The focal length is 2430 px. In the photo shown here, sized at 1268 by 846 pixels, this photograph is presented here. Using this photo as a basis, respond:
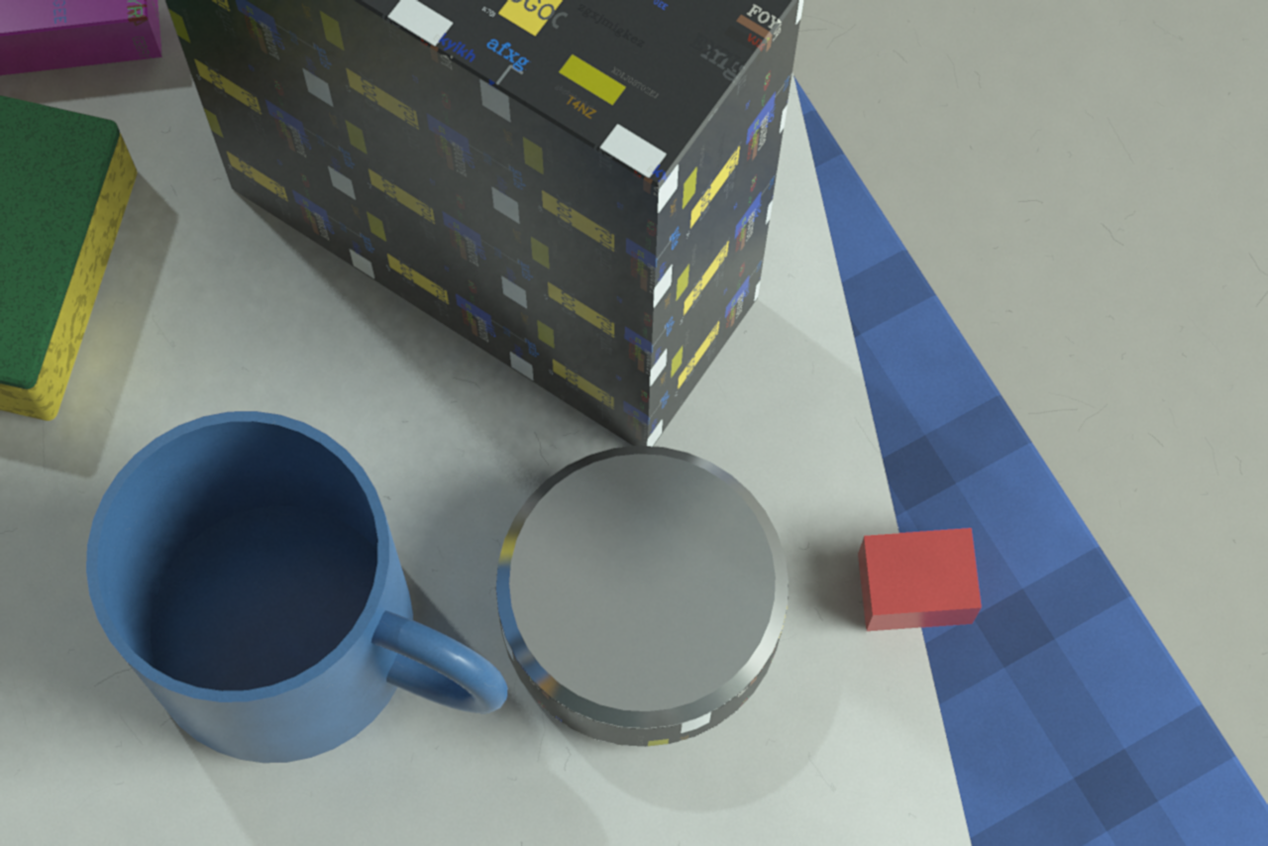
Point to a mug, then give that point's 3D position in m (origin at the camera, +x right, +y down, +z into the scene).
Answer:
(265, 590), at (-0.111, 0.051, 0.733)

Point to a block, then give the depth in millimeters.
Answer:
(918, 580), 720 millimeters

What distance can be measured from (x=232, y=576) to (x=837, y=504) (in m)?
0.186

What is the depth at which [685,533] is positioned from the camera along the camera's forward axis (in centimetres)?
70.8

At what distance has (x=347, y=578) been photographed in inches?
28.93

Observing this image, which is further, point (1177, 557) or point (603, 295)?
point (1177, 557)

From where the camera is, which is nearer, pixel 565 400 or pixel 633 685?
pixel 633 685

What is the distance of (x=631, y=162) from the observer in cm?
56.6

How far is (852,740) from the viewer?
724 millimetres

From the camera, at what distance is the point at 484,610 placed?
0.736 meters

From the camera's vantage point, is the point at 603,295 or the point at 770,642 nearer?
the point at 603,295

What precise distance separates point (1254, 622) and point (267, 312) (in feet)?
3.227

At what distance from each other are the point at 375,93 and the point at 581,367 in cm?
12.5

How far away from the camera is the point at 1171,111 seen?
1.704 meters

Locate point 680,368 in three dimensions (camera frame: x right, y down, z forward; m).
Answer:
(0.014, -0.016, 0.718)

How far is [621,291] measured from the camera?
2.098ft

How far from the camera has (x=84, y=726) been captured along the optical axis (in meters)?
0.724

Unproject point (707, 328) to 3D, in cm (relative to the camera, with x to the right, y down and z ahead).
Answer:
(2.2, -2.8, 72.1)

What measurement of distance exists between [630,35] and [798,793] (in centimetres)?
25.2
